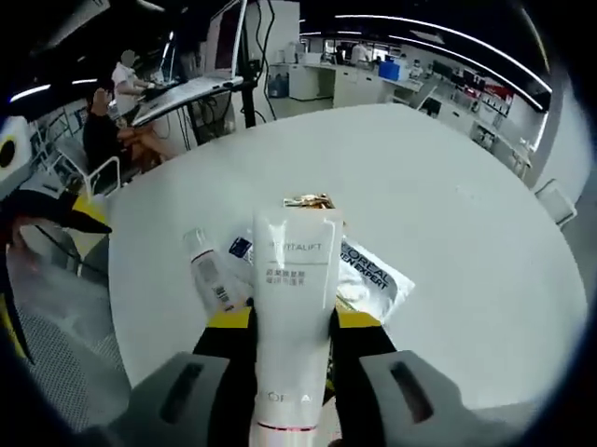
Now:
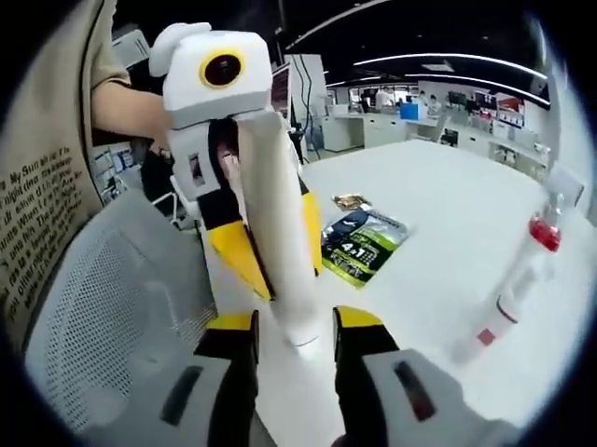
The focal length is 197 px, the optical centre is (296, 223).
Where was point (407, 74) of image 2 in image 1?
[391, 35]
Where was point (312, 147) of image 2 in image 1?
[276, 94]
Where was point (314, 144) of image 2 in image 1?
[278, 91]
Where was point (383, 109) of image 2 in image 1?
[359, 64]
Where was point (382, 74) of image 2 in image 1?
[364, 30]
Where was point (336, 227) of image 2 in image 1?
hidden
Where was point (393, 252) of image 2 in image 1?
hidden
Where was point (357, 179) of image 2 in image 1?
[324, 161]
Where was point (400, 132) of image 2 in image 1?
[376, 90]
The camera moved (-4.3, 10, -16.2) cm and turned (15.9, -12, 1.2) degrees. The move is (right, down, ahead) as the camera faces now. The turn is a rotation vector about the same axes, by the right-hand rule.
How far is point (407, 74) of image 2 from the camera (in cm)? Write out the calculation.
In image 1: (391, 35)
Lens distortion: too large to triangulate
Depth by eye ≈ 378.6 cm
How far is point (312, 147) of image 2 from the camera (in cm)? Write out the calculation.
In image 1: (276, 94)
Lens distortion: too large to triangulate
Depth by eye ≈ 399.4 cm
